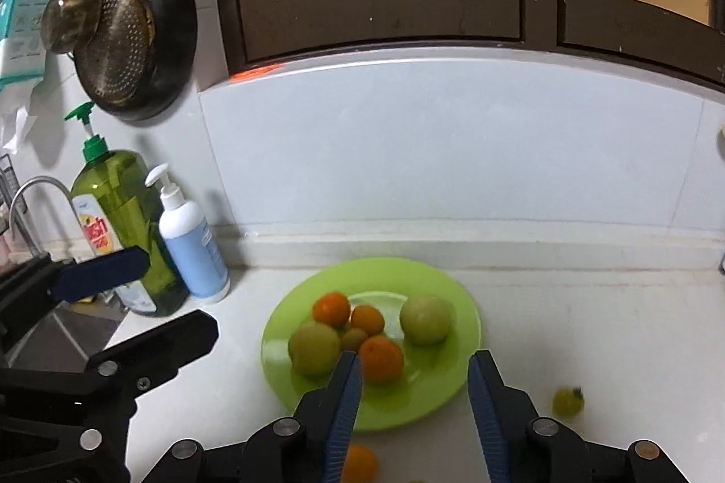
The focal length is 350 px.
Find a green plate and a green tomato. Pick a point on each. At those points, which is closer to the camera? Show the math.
Green plate: at (379, 281), depth ≈ 40.2 cm
Green tomato: at (424, 315), depth ≈ 31.8 cm
Compare the depths: 31.8 < 40.2
Answer: green tomato
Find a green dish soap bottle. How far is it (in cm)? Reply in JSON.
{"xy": [118, 211], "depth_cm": 28.7}
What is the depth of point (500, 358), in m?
0.325
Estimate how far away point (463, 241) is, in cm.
40.5
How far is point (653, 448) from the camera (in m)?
0.062
